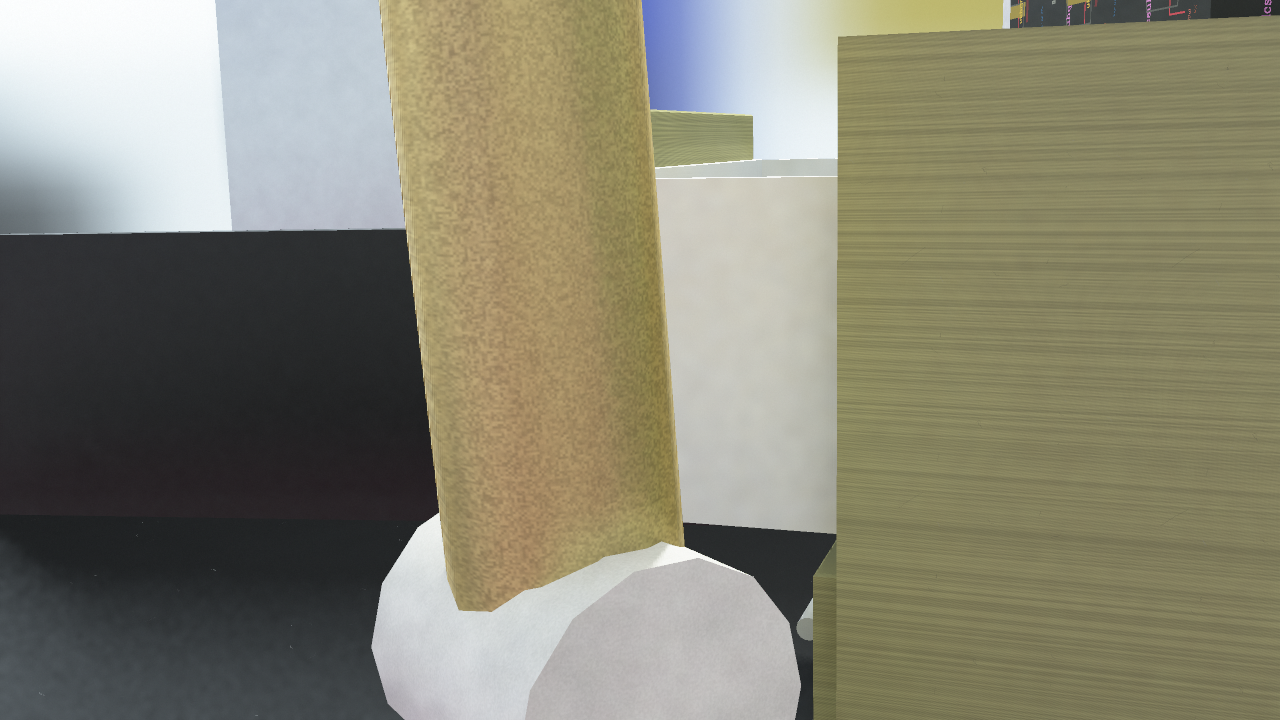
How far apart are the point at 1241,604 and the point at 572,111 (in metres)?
0.250

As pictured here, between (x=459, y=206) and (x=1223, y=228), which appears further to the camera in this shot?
(x=1223, y=228)

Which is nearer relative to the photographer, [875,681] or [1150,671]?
[1150,671]

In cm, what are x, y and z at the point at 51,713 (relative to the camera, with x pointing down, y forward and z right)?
(19.9, 73.4, -33.2)

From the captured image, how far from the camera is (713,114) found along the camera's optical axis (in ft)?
2.431

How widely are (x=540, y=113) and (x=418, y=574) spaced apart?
0.454 ft

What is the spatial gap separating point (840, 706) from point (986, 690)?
0.048 metres

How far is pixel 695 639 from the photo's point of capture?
323 mm

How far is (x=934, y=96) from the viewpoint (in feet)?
1.287

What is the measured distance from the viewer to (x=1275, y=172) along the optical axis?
0.366 metres

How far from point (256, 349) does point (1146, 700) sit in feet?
3.285

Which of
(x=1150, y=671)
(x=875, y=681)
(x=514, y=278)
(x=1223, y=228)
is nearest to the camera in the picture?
(x=514, y=278)

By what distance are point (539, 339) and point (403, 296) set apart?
3.062 ft

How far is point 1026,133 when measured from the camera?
38.6 centimetres

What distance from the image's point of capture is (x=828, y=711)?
456 millimetres

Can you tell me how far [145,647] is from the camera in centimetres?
82.9

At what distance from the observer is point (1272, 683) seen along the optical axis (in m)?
0.388

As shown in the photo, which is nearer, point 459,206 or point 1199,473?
point 459,206

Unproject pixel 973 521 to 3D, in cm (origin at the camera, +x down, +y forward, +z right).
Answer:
(5.1, 41.0, 10.5)

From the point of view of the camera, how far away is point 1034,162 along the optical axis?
1.267ft

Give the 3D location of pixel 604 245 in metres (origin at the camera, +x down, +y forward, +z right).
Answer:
(-0.027, 0.310, -0.008)

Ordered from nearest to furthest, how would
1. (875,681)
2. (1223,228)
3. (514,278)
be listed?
1. (514,278)
2. (1223,228)
3. (875,681)

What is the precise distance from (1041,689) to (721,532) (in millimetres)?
637
